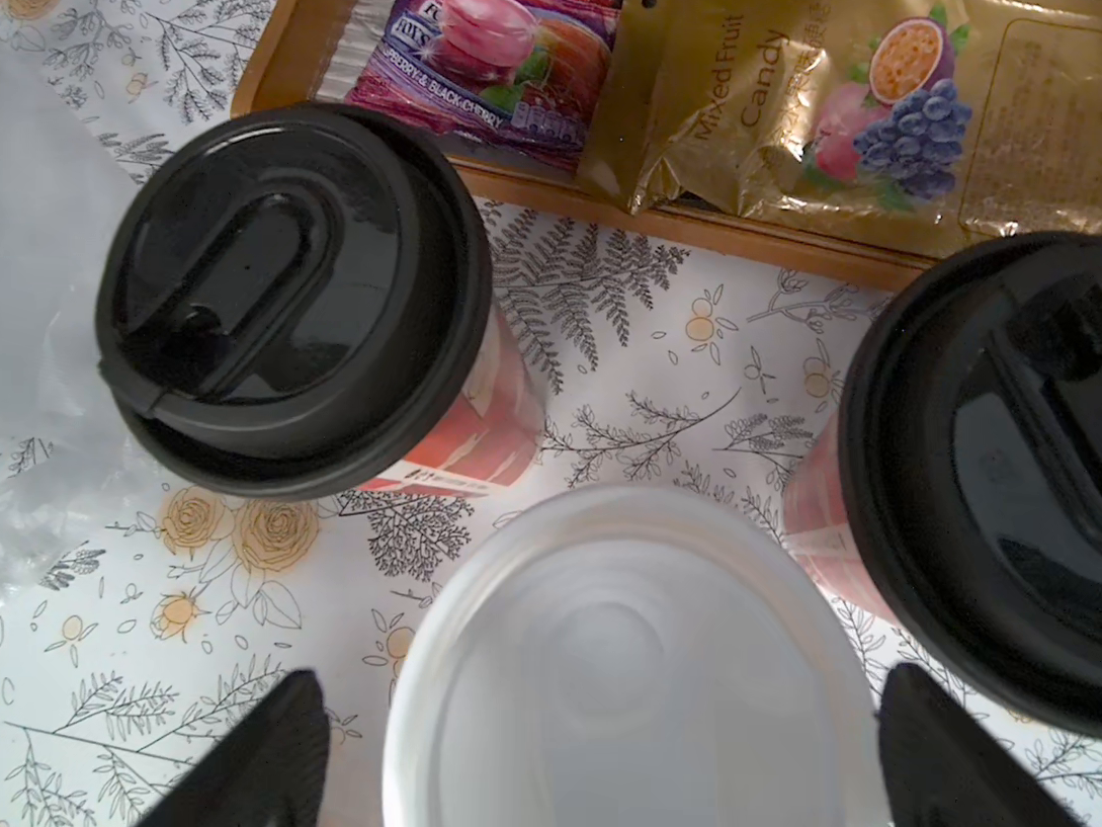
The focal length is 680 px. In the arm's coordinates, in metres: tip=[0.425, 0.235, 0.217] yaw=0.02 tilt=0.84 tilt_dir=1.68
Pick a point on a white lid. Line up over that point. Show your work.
White lid: pixel (629, 749)
Going straight down, the gripper lands at: (610, 689)
Error right in the image ≈ 0.003 m
Error up in the image ≈ -0.008 m
Image right, in the arm's axes = (cos(yaw), sin(yaw)) = (cos(0.02), sin(0.02)) = (1.000, 0.020)
Image up, in the arm's axes = (-sin(yaw), cos(yaw)) = (-0.020, 1.000)
Move = error right · image right + error up · image up = 0.003 · (1.000, 0.020) + (-0.008) · (-0.020, 1.000) = (0.003, -0.008) m
Goal = tip + move = (0.425, 0.235) + (0.003, -0.008) = (0.428, 0.227) m
Length of the move = √(0.003² + (-0.008)²) = 0.009 m
Lined up to begin with (within 0.02 m)? 0.009 < 0.02, so yes
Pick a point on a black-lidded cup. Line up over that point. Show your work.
Black-lidded cup: pixel (1075, 487)
Going straight down, the gripper lands at: (610, 689)
Error right in the image ≈ 0.080 m
Error up in the image ≈ 0.030 m
Image right, in the arm's axes = (cos(yaw), sin(yaw)) = (cos(0.02), sin(0.02)) = (1.000, 0.020)
Image up, in the arm's axes = (-sin(yaw), cos(yaw)) = (-0.020, 1.000)
Move = error right · image right + error up · image up = 0.080 · (1.000, 0.020) + 0.030 · (-0.020, 1.000) = (0.079, 0.032) m
Goal = tip + move = (0.425, 0.235) + (0.079, 0.032) = (0.504, 0.267) m
Length of the move = √(0.079² + 0.032²) = 0.085 m
Lined up to begin with (within 0.02 m)? 0.085 ≥ 0.02, so no
